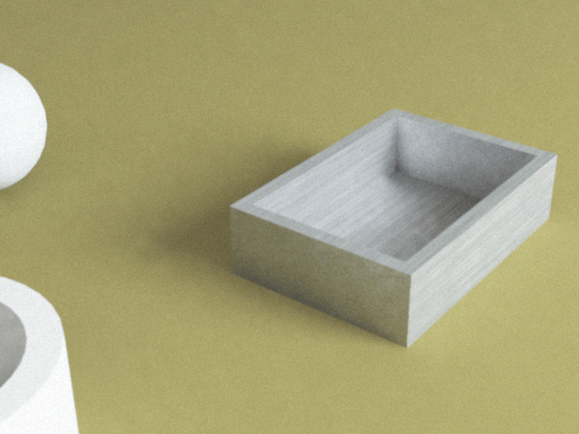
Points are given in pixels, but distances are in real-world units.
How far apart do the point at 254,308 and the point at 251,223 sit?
35 mm

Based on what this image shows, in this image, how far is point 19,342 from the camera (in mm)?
339

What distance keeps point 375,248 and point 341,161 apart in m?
0.047

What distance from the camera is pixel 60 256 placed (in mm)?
454

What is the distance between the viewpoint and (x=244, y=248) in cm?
42.8

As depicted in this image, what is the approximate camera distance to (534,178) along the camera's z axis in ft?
1.472

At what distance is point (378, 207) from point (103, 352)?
15.9 cm

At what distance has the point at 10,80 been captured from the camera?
1.580ft

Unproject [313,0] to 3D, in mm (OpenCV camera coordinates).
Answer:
(19, -169, 780)

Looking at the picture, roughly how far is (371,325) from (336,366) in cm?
2.6

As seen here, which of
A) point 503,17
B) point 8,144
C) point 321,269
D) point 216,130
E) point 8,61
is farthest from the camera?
point 503,17

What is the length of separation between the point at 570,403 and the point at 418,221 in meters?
0.134

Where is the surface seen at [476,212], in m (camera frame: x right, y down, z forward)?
(0.078, -0.002, 0.417)

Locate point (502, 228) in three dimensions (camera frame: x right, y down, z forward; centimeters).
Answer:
(9.3, 0.5, 43.6)

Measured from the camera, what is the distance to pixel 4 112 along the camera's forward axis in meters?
0.472

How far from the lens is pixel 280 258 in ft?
1.367

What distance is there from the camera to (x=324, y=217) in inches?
18.71

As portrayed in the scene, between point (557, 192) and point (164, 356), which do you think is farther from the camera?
point (557, 192)

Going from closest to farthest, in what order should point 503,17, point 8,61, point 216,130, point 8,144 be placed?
point 8,144 → point 216,130 → point 8,61 → point 503,17

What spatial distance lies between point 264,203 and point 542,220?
0.137m

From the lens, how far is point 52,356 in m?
0.311

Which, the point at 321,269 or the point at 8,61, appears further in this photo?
the point at 8,61
